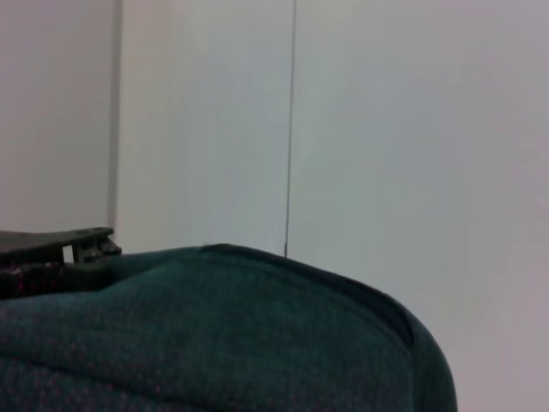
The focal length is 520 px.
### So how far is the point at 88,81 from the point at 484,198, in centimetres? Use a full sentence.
The distance from the point at 88,81 to the point at 484,198 is 102.0 centimetres.

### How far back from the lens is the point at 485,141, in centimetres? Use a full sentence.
The camera is separated from the point at 485,141 by 42.0 centimetres.

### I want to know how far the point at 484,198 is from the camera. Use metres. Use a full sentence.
Looking through the camera, the point at 484,198 is about 0.422 metres away.

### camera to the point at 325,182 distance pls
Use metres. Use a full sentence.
The point at 325,182 has a depth from the camera of 0.582 metres.

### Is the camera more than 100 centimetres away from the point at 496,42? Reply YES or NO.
NO

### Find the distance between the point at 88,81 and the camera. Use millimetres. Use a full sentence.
Relative to the camera, the point at 88,81 sits at a depth of 1196 millimetres.

